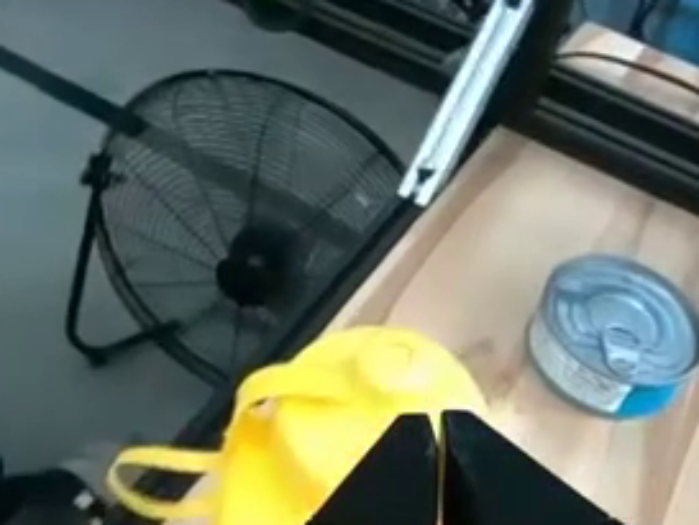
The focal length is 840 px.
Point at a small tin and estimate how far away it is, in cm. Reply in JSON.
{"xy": [618, 334], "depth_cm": 41.6}
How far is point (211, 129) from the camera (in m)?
1.093
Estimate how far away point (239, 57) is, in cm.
204.6
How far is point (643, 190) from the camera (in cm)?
54.9
